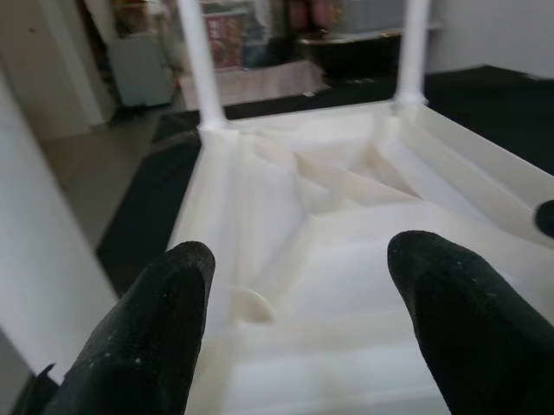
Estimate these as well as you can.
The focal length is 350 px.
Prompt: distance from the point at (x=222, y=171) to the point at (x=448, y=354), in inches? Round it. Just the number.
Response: 14

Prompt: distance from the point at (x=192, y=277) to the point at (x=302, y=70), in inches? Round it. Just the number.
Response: 48

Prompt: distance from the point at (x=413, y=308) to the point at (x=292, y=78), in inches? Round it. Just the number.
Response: 48

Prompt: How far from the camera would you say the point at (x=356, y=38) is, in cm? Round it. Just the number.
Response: 90

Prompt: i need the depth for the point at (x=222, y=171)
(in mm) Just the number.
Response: 416

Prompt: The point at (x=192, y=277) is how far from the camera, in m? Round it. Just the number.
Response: 0.08

